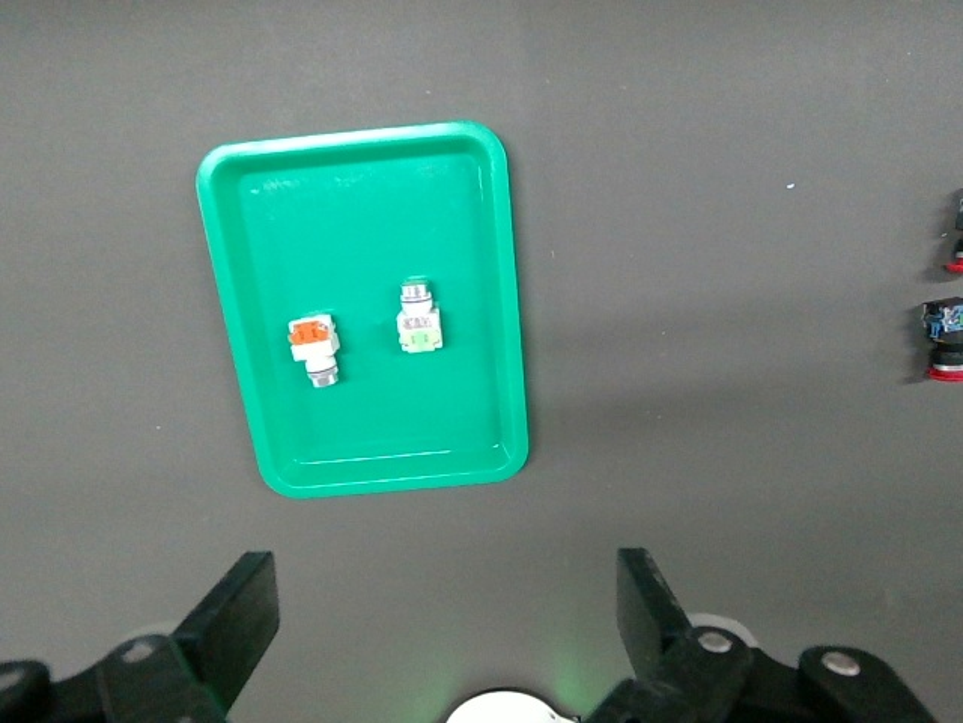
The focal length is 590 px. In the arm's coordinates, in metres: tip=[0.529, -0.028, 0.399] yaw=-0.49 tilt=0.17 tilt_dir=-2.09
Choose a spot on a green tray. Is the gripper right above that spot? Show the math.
Green tray: at (319, 222)
Where the gripper would land: (476, 323)
Offset right in the image ≈ -0.141 m
Offset up in the image ≈ 0.096 m
Image right, in the arm's axes = (cos(yaw), sin(yaw)) = (cos(-0.49), sin(-0.49)) = (0.882, -0.471)
Image up, in the arm's axes = (-sin(yaw), cos(yaw)) = (0.471, 0.882)
Move = offset right × image right + offset up × image up = -0.141 × (0.882, -0.471) + 0.096 × (0.471, 0.882) = (-0.079, 0.151) m
Target = tip + move = (0.529, -0.028) + (-0.079, 0.151) = (0.450, 0.123) m
Distance to move = √((-0.079)² + 0.151²) = 0.170 m
Lined up (within 0.02 m)? 0.170 ≥ 0.02, so no
